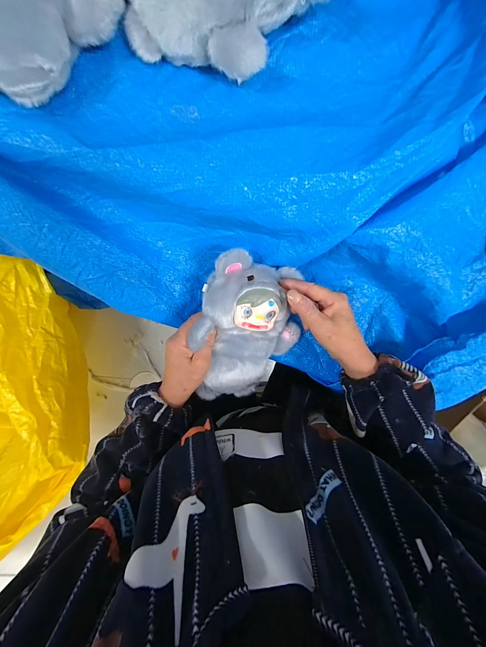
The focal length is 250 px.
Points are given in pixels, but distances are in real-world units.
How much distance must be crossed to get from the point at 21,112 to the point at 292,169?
0.816 feet

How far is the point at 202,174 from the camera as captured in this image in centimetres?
24.5

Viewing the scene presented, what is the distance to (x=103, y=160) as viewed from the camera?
23.5 centimetres

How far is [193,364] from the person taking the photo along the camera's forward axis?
0.32m

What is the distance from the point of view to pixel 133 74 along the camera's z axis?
0.25m

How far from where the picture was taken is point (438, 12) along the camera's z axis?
0.29 meters

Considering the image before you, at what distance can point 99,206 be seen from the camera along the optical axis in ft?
0.97

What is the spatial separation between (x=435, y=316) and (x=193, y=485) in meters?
0.36

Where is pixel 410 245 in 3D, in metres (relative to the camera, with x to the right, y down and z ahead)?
(0.189, -0.089, 0.285)

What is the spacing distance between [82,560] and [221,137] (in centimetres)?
37.7

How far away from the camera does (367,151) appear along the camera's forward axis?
254 millimetres

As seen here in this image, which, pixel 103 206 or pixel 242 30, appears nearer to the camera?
pixel 242 30

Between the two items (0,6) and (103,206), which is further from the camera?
(103,206)

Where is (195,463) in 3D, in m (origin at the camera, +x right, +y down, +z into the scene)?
(-0.048, 0.141, 0.256)

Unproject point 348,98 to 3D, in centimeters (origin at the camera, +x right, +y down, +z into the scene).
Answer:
(11.6, -24.7, 27.8)

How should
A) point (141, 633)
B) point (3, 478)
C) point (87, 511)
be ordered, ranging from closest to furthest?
point (141, 633), point (87, 511), point (3, 478)

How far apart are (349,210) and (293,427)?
25.1 cm

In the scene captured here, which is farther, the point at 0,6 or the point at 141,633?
the point at 0,6

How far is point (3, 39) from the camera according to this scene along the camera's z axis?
0.643 ft

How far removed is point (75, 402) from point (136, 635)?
19.77 inches

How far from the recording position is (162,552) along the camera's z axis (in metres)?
0.19

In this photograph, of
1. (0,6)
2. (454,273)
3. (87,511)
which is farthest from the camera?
(454,273)

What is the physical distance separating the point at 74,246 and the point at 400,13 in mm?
448
